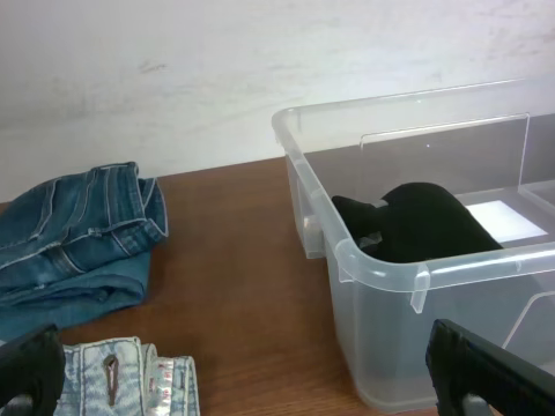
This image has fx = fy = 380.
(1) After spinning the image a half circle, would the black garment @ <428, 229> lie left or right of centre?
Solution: Left.
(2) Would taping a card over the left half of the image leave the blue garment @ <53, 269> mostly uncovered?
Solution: No.
